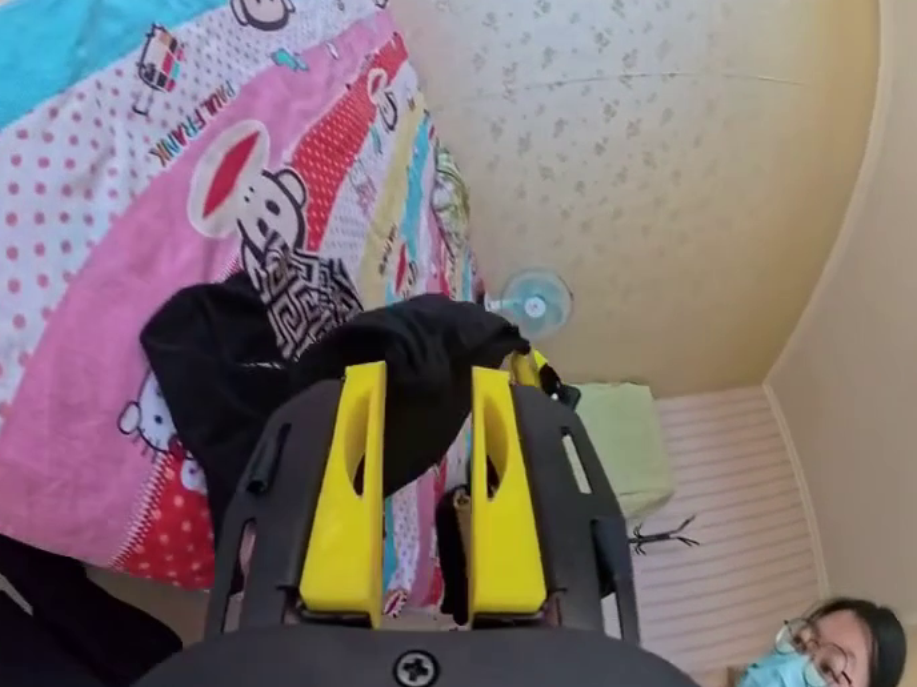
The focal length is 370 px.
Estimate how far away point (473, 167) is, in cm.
146.2
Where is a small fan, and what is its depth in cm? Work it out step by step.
Position in the image: (541, 305)
Edge pixels: (510, 280), (559, 329)
Size in the image = √((559 - 510)² + (329 - 280)²) = 69 px
Actual size ≈ 34.4 cm
Depth = focal length × actual size / size in the image = 370 × 34.4 / 69 = 184.5 cm
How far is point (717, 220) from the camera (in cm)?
148.5
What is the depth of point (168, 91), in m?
0.234
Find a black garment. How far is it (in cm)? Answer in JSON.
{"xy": [216, 362], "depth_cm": 25.6}
